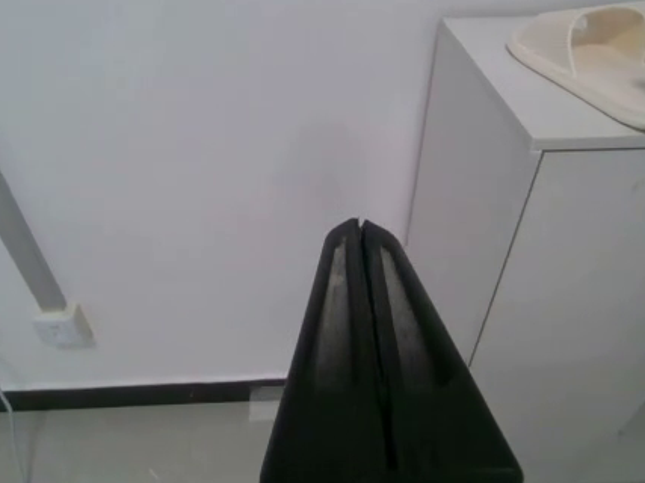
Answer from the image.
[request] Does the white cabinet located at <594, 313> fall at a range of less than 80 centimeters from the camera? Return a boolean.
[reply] true
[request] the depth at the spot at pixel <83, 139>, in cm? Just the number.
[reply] 64.1
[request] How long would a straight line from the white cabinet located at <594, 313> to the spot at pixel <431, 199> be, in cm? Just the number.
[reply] 23.4
